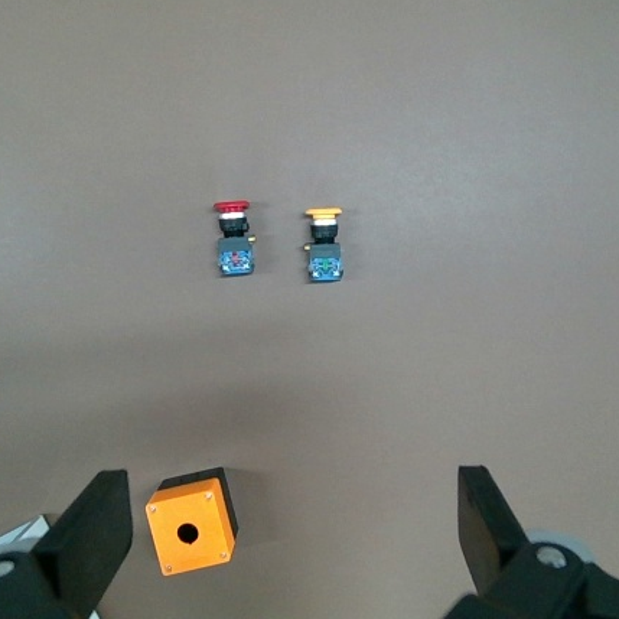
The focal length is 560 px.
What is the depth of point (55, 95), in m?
0.602
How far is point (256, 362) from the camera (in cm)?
62.2
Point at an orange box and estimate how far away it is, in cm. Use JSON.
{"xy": [194, 520], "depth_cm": 56.6}
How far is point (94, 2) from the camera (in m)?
0.597
